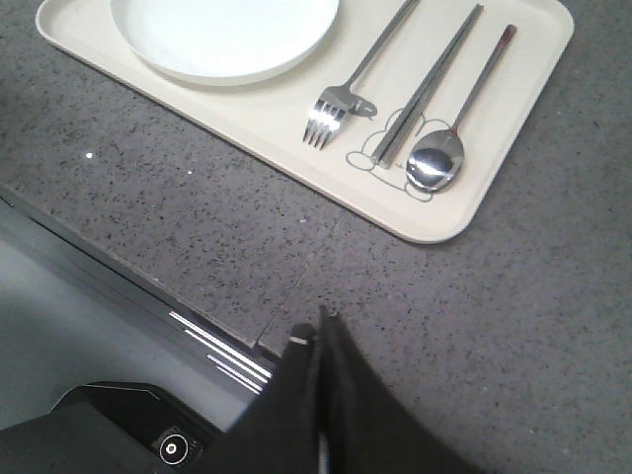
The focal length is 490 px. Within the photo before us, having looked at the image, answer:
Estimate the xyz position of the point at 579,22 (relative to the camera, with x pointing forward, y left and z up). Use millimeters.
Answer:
(420, -228, 174)

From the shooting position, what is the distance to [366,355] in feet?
0.952

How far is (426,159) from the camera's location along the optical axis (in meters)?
0.340

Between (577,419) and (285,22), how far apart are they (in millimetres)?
348

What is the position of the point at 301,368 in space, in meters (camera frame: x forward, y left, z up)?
(0.090, 0.002, -0.026)

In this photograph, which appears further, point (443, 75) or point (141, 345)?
point (141, 345)

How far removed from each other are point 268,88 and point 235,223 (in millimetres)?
116

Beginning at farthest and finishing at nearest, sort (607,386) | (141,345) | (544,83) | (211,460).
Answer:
1. (141,345)
2. (544,83)
3. (607,386)
4. (211,460)

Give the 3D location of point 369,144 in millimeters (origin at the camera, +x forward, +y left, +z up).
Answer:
(356, -42, 59)

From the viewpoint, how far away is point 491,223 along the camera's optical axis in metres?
0.331

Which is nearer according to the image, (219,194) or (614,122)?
(219,194)

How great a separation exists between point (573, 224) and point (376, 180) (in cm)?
13.5

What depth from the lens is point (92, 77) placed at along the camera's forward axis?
1.243 ft

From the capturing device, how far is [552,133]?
36.6 centimetres

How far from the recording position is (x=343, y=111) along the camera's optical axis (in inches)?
13.98

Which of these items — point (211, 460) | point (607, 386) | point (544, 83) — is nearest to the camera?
point (211, 460)

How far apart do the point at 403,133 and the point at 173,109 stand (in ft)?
0.562

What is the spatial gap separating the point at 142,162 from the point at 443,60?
0.807ft

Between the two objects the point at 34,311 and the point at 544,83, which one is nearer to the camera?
the point at 544,83

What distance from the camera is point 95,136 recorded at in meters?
0.354

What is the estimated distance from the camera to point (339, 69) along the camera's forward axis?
1.263 ft

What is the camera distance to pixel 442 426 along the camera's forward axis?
27.4cm

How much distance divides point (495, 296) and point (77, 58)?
35.7 cm
